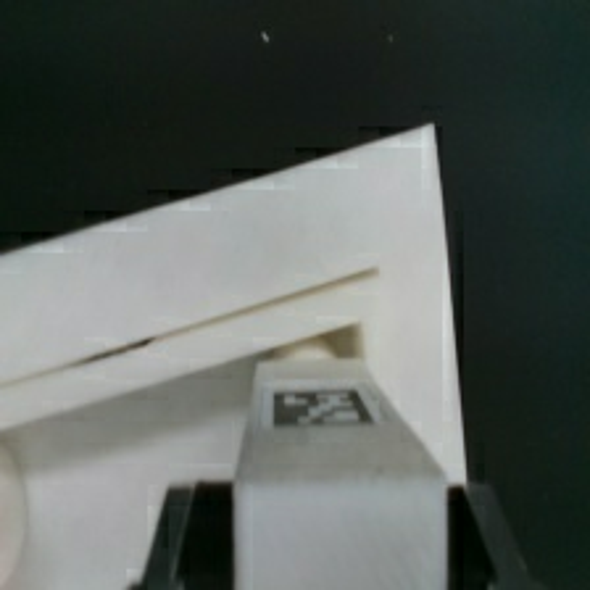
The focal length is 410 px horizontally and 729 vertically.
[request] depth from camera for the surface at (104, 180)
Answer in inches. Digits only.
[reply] 5.7
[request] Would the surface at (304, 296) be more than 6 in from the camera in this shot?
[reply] nope
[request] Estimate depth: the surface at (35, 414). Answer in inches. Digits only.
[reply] 4.7
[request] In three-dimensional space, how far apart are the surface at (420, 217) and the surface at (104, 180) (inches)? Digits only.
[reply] 4.2
